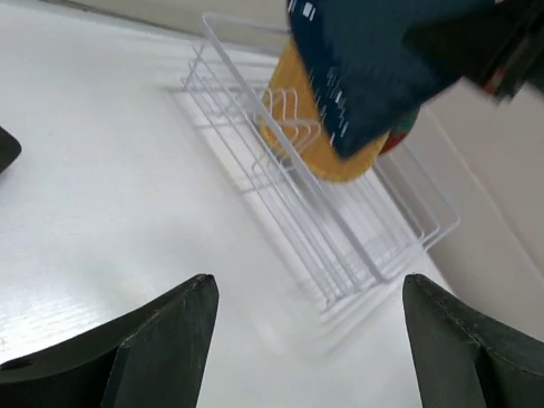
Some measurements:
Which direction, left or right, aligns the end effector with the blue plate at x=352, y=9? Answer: right
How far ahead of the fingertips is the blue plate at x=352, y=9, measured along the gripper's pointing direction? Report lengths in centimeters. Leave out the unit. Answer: 27.3
